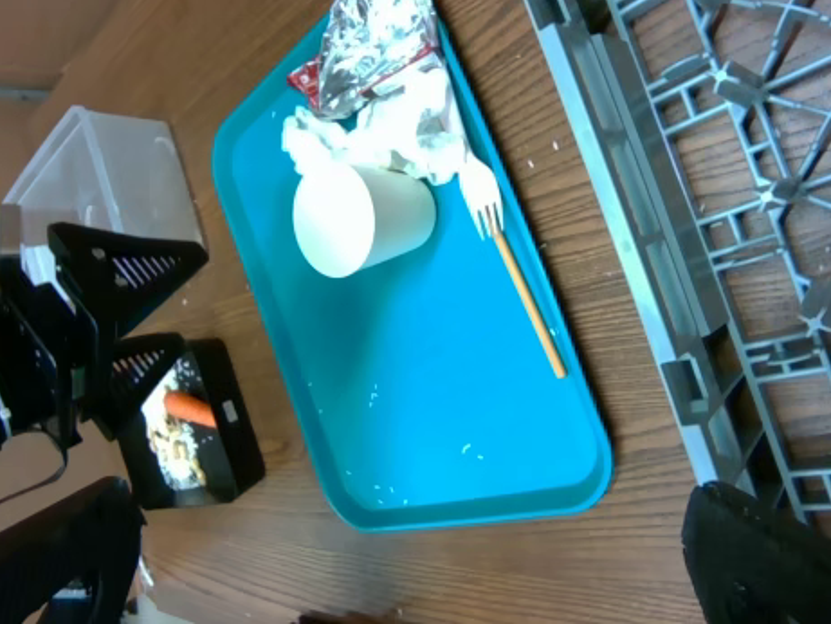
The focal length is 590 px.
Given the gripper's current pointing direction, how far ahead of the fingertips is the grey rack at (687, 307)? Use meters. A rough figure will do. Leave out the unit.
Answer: 0.18
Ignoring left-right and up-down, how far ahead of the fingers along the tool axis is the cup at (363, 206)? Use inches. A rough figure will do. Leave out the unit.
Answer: 11
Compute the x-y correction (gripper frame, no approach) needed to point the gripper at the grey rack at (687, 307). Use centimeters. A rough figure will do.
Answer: right 13, down 5
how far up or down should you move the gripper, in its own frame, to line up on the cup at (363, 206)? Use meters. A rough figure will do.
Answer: down 0.03
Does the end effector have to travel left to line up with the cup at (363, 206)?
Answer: yes
